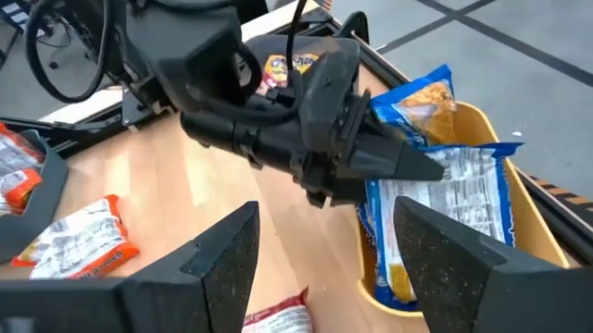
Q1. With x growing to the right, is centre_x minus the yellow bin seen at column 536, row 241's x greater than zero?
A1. no

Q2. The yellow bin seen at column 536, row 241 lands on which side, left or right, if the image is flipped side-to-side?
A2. left

